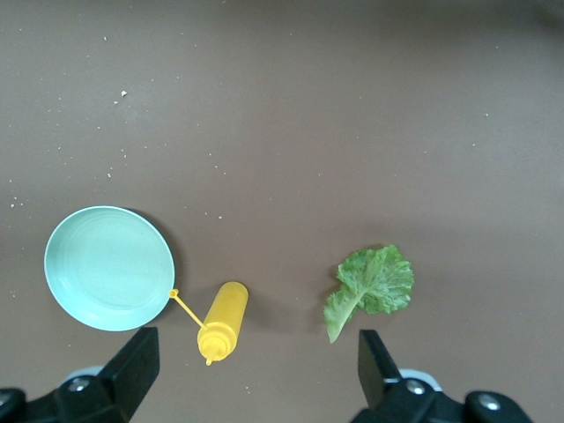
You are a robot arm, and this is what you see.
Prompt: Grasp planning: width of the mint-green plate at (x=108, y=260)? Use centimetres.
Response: 19.4

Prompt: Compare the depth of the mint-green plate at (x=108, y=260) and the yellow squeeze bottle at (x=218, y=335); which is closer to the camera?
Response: yellow squeeze bottle

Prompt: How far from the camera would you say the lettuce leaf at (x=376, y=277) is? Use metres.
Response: 0.520

